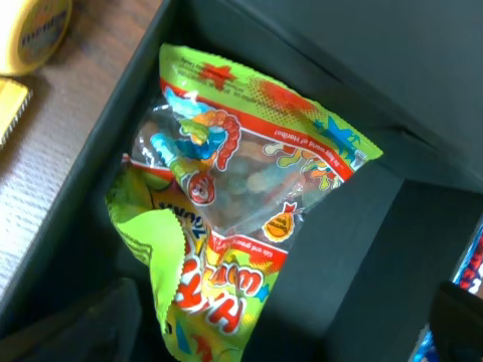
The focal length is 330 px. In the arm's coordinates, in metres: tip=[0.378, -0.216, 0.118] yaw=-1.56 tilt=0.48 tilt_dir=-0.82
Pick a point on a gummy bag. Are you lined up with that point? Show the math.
Gummy bag: at (244, 152)
Going straight down, the gripper lands at: (220, 221)
Gap right in the image ≈ 0.013 m
Gap up in the image ≈ 0.037 m
Image right, in the arm's axes = (cos(yaw), sin(yaw)) = (cos(-1.56), sin(-1.56)) = (0.011, -1.000)
Image up, in the arm's axes = (-sin(yaw), cos(yaw)) = (1.000, 0.011)
Move = gap right × image right + gap up × image up = 0.013 × (0.011, -1.000) + 0.037 × (1.000, 0.011) = (0.037, -0.013) m
Goal = tip + move = (0.378, -0.216) + (0.037, -0.013) = (0.415, -0.229) m
Length of the move = √(0.037² + (-0.013)²) = 0.039 m
Lined up (within 0.02 m)? 0.039 ≥ 0.02, so no
